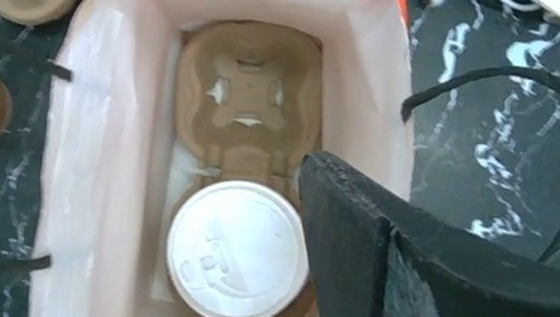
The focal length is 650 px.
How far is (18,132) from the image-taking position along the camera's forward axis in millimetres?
511

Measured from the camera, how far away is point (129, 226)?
1.195 ft

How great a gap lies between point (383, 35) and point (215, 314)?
20.9 centimetres

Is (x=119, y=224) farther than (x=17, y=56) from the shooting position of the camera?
No

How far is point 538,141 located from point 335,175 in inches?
17.30

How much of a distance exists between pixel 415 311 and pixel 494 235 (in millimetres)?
465

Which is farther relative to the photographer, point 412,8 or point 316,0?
point 412,8

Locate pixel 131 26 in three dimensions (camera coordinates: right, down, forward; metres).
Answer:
(-0.075, -0.066, 0.317)

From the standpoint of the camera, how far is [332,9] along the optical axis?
33.1cm

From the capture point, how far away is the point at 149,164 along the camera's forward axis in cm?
44.1

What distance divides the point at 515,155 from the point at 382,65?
10.32 inches

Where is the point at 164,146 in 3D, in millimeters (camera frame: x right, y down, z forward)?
(-86, -9, 474)

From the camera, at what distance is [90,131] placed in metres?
0.282

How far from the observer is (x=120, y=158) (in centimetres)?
32.5

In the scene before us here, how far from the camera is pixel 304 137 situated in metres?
0.477

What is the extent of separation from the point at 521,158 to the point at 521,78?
60 mm

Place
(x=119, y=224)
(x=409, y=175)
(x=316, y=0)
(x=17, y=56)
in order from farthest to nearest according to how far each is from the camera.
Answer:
(x=17, y=56), (x=119, y=224), (x=316, y=0), (x=409, y=175)

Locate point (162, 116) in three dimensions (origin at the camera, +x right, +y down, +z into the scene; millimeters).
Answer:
(-86, -31, 468)

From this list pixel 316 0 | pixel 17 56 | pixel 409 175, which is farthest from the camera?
pixel 17 56

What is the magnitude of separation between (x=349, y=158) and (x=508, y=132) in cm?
17.9

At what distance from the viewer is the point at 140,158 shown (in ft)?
1.269

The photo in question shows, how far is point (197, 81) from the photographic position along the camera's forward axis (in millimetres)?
483
